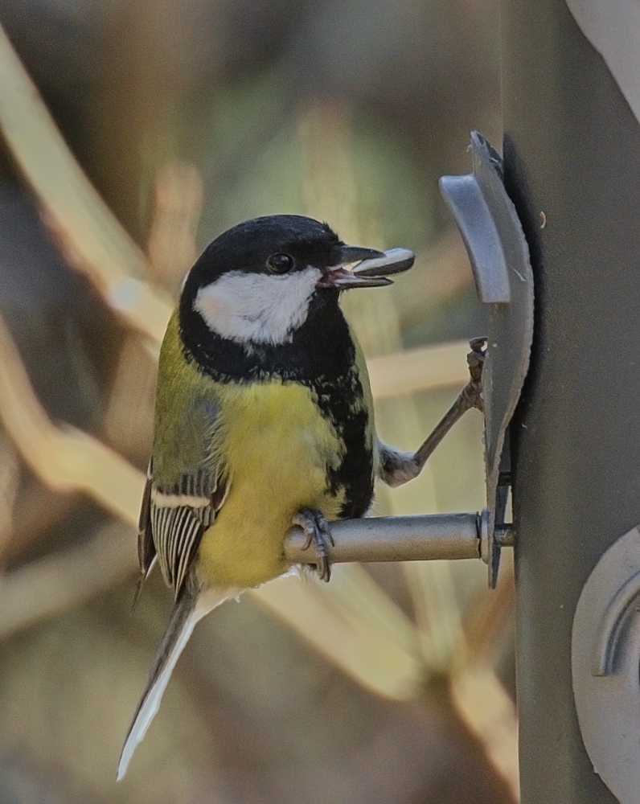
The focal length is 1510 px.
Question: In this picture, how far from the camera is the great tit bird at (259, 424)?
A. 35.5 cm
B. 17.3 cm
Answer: A. 35.5 cm

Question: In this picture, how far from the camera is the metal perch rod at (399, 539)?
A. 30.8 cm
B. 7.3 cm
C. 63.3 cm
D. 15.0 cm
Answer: A. 30.8 cm

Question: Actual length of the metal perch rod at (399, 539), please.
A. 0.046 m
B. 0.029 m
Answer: A. 0.046 m

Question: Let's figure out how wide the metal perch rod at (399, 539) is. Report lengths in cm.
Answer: 0.9 cm.

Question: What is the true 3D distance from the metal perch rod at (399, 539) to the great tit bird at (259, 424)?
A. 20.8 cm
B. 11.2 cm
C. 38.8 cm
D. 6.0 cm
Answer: D. 6.0 cm

